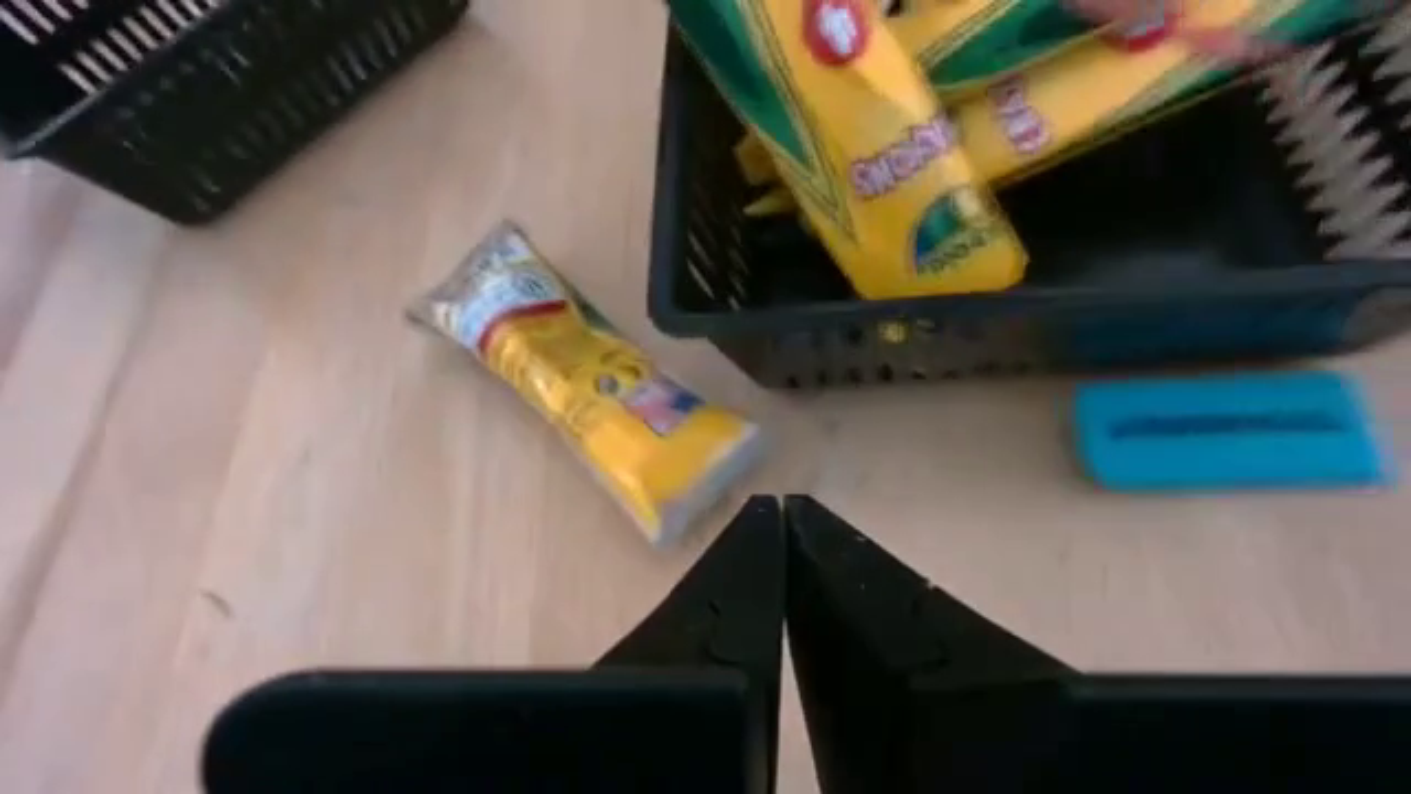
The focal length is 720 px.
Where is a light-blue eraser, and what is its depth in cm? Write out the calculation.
Position in the image: (1224, 426)
Edges: (1224, 376), (1228, 489)
Size in the image = √((1228 − 1224)² + (489 − 376)²) = 113 px
Real size ≈ 2.4 cm
Depth = focal length × real size / size in the image = 720 × 2.4 / 113 = 15.3 cm
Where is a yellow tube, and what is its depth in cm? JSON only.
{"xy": [587, 380], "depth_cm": 16.0}
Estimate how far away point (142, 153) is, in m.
0.208
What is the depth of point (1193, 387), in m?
0.149
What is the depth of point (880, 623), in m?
0.067
